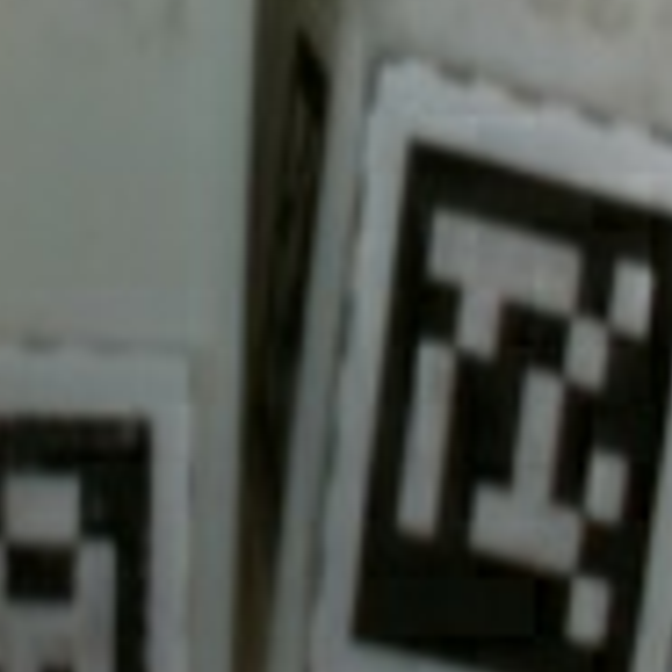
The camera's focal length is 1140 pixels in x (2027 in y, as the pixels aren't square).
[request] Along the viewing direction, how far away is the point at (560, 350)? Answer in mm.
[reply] about 83 mm
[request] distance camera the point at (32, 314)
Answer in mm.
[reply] about 76 mm
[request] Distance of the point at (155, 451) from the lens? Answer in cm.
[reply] about 8.0 cm
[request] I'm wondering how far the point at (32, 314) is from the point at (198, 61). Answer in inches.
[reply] about 0.6 in
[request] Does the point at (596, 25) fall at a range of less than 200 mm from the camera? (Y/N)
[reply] Y
